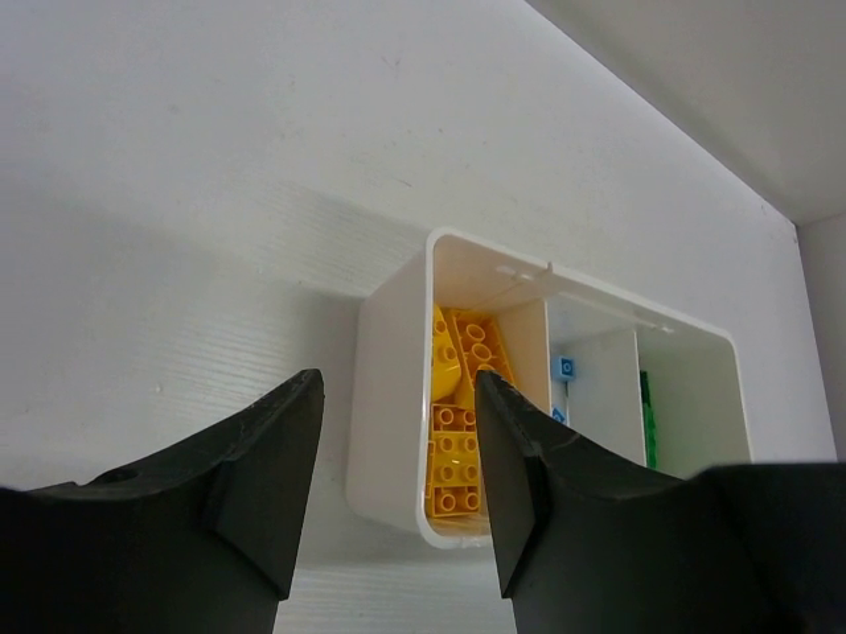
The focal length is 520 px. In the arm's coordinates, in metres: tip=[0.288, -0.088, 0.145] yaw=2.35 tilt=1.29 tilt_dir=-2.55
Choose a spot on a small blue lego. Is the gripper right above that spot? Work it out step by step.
Small blue lego: pixel (562, 363)
Going straight down, the gripper lands at: (258, 435)
Gap right in the image ≈ 0.219 m
Gap up in the image ≈ 0.068 m
Image right, in the arm's axes = (cos(yaw), sin(yaw)) = (cos(2.35), sin(2.35)) = (-0.703, 0.711)
Image up, in the arm's axes = (-sin(yaw), cos(yaw)) = (-0.711, -0.703)
Move = gap right * image right + gap up * image up = 0.219 * (-0.703, 0.711) + 0.068 * (-0.711, -0.703) = (-0.202, 0.108) m
Goal = tip + move = (0.288, -0.088) + (-0.202, 0.108) = (0.086, 0.020) m
Distance to move = sqrt((-0.202)^2 + 0.108^2) = 0.229 m
Lined up (within 0.02 m)? 0.229 >= 0.02, so no
